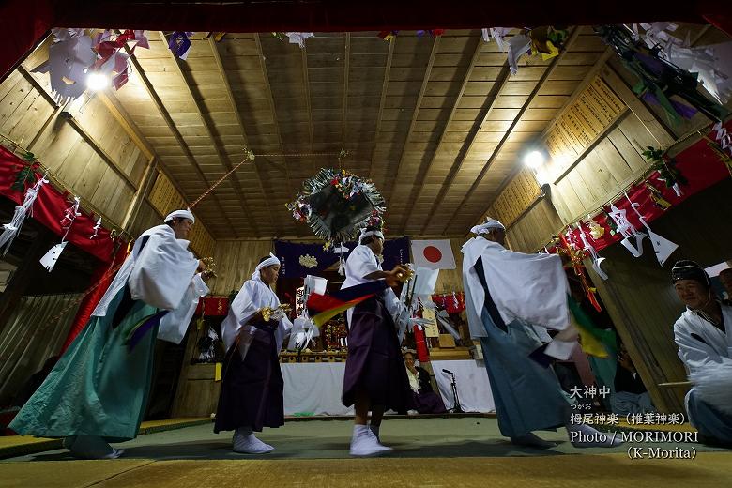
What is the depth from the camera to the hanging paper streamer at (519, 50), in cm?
235.4
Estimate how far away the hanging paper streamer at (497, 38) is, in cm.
270.0
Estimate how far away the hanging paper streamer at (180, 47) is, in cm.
300.7
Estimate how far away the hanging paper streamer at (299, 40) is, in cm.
275.2
